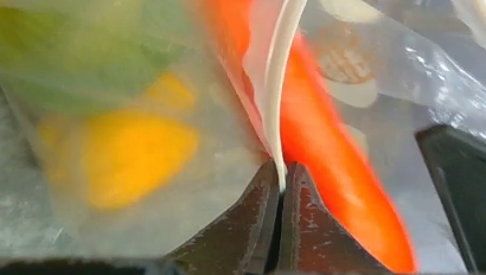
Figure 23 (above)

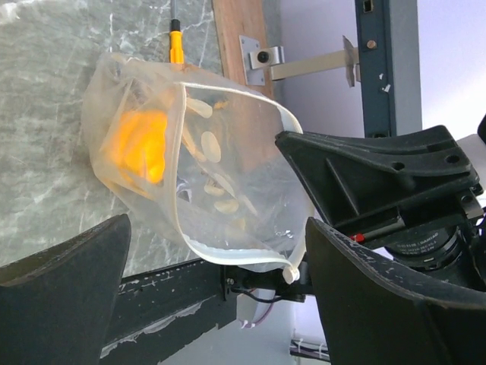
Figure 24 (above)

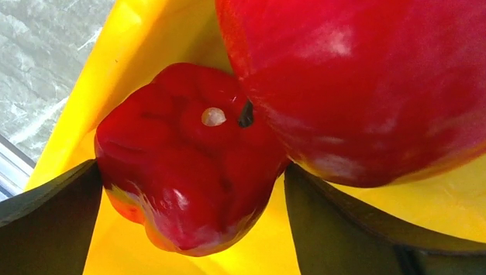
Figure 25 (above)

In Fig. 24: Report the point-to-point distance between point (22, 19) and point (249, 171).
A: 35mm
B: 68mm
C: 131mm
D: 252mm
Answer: D
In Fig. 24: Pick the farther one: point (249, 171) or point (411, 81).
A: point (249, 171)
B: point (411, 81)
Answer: B
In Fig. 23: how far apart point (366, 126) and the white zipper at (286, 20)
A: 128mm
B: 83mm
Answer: B
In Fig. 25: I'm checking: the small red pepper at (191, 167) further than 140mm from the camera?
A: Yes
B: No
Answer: B
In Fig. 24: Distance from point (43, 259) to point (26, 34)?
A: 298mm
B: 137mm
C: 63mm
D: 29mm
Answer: A
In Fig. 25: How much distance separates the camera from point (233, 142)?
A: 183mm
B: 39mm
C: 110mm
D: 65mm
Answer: C
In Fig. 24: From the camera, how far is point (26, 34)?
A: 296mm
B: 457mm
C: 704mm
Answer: A
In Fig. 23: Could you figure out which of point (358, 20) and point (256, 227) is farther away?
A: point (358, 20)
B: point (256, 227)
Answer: A
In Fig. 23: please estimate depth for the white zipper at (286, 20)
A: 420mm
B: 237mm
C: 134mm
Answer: C
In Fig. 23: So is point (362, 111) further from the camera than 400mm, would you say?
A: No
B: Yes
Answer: A
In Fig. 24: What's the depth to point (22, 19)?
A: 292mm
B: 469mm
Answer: A
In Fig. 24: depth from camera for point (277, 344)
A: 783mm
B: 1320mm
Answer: A
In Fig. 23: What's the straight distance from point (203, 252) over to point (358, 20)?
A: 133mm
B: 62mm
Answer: A
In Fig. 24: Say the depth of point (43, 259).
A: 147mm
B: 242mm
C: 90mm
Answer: C
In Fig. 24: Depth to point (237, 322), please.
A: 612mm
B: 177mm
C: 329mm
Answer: A
